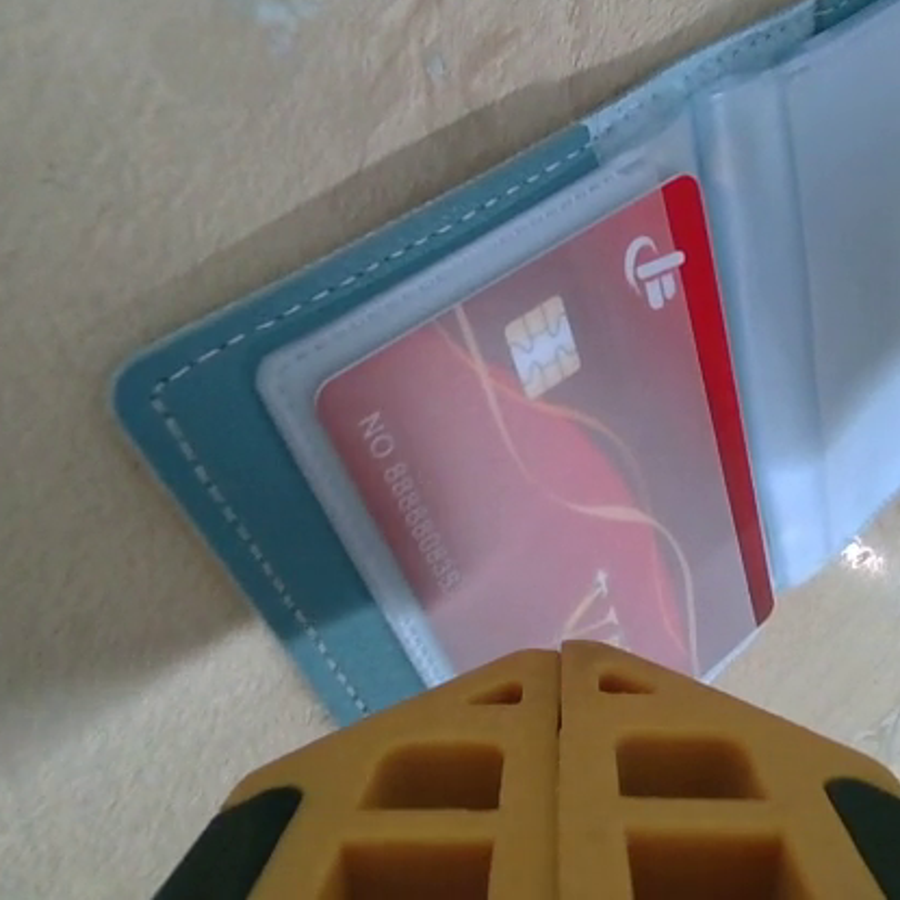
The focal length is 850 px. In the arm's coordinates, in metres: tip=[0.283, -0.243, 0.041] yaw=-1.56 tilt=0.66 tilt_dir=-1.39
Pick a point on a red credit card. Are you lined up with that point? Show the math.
Red credit card: pixel (541, 445)
Where the gripper would land, going straight down: (470, 604)
Gap right in the picture ≈ 0.010 m
Gap up in the picture ≈ 0.020 m
Picture right, in the arm's axes = (cos(yaw), sin(yaw)) = (cos(-1.56), sin(-1.56)) = (0.011, -1.000)
Picture up, in the arm's axes = (-sin(yaw), cos(yaw)) = (1.000, 0.011)
Move = gap right * picture right + gap up * picture up = 0.010 * (0.011, -1.000) + 0.020 * (1.000, 0.011) = (0.020, -0.010) m
New position = tip + move = (0.283, -0.243) + (0.020, -0.010) = (0.303, -0.253) m
Distance to move = sqrt(0.020^2 + (-0.010)^2) = 0.022 m
Lined up (within 0.02 m)? 0.022 >= 0.02, so no
